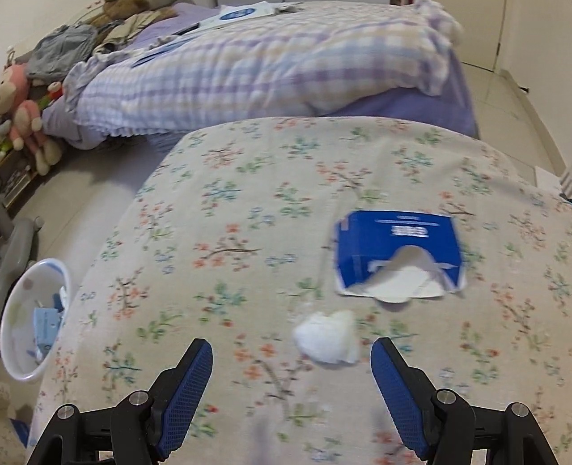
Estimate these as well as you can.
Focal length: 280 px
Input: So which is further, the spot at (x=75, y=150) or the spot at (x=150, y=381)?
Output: the spot at (x=75, y=150)
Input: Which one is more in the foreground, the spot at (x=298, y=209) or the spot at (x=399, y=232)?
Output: the spot at (x=399, y=232)
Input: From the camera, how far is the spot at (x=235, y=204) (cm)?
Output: about 27.6 cm
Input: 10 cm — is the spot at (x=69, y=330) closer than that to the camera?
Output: no
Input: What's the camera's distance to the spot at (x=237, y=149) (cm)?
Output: about 33.6 cm
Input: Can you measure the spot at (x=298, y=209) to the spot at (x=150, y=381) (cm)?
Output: about 19.8 cm
